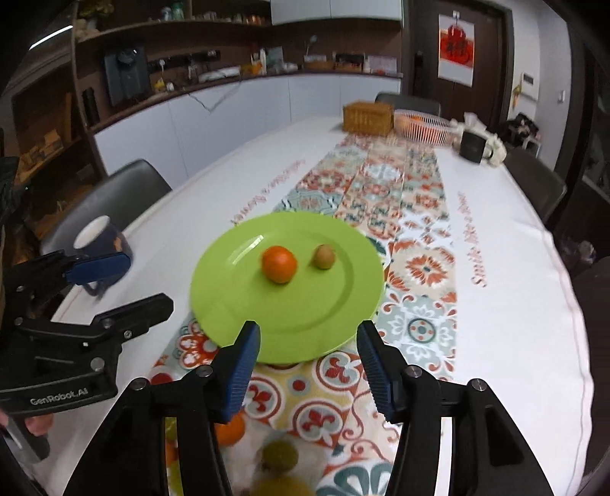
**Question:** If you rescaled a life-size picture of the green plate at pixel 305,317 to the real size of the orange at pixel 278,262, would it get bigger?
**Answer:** No

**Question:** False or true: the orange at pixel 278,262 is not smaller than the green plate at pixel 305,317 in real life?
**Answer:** False

